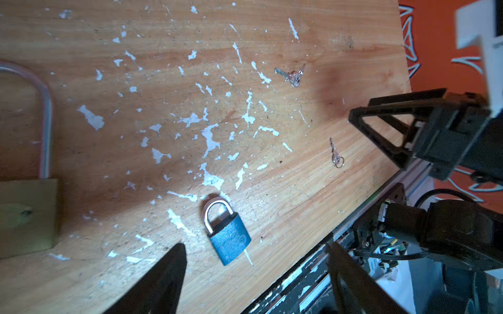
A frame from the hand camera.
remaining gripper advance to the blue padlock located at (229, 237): 6.5 cm
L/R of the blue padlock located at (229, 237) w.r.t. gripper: Left
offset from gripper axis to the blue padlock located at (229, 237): 2.5 cm left / 6.9 cm down
